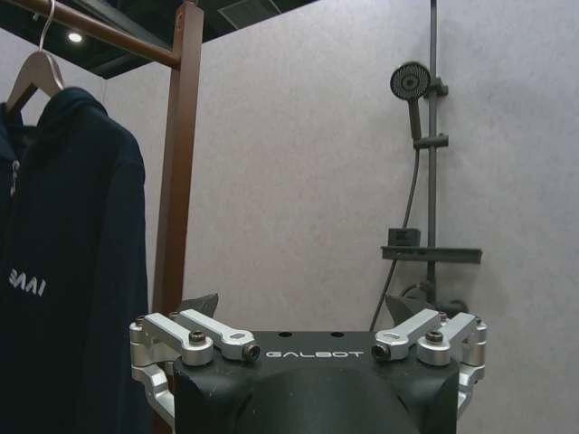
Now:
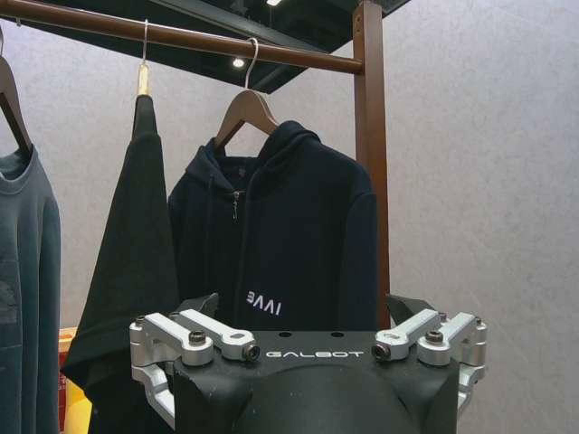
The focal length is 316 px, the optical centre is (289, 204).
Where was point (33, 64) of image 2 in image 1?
out of view
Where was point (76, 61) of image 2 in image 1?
out of view
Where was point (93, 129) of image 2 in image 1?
out of view
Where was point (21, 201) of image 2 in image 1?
out of view
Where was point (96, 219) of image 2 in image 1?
out of view
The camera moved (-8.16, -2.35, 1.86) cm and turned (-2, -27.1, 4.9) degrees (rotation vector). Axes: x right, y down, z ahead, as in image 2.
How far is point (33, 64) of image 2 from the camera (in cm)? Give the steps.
In image 1: out of view, so can't triangulate
Depth ≈ 159.1 cm
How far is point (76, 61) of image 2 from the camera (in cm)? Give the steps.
In image 1: out of view, so can't triangulate
Depth ≈ 168.7 cm
